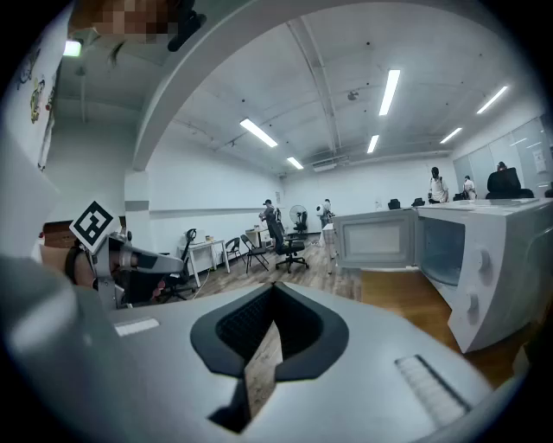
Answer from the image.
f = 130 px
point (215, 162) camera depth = 3.17 m
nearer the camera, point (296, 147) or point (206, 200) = point (206, 200)
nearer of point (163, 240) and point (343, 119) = point (163, 240)
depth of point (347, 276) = 1.78 m
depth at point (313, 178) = 5.46 m
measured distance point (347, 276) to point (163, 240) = 3.32 m
